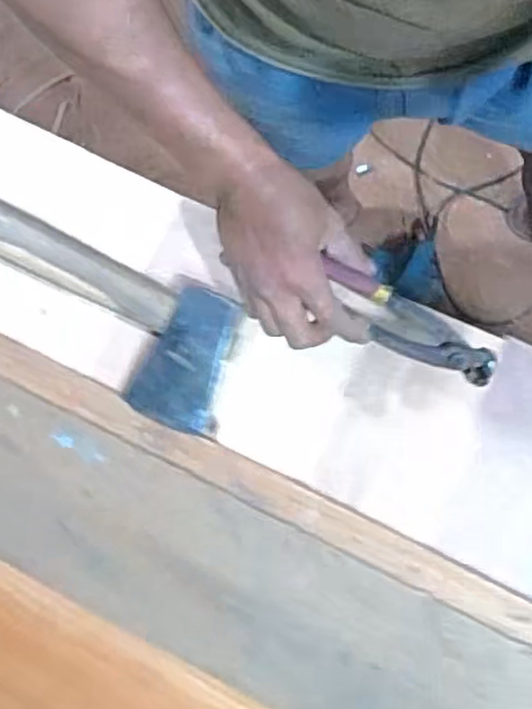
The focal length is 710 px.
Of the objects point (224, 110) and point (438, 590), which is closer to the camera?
point (224, 110)

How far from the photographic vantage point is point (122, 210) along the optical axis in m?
0.657

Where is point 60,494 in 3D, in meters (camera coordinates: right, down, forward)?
(-0.161, 0.104, 0.633)

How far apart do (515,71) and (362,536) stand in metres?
0.386

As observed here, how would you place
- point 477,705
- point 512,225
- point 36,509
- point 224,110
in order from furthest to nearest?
point 512,225 > point 36,509 > point 477,705 > point 224,110

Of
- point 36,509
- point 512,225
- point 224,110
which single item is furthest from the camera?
point 512,225

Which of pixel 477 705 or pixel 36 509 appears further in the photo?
pixel 36 509

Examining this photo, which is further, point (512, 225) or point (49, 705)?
point (512, 225)

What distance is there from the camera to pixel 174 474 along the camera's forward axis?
0.616 metres

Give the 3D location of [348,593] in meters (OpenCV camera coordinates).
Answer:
(0.066, 0.172, 0.583)

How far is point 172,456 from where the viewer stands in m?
0.618

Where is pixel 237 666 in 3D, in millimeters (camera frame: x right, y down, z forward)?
(-16, 218, 587)

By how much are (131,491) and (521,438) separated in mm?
315

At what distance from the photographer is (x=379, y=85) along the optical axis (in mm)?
508

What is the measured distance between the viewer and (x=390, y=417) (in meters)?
0.607

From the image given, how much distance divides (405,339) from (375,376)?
0.072m

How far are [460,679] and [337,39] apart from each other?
1.527 ft

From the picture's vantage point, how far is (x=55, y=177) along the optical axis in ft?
2.178

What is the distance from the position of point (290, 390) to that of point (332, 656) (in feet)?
0.635

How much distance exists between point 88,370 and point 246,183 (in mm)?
245

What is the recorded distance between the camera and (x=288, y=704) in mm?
577

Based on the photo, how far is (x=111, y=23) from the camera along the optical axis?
1.349ft

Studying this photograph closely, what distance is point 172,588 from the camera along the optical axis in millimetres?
609
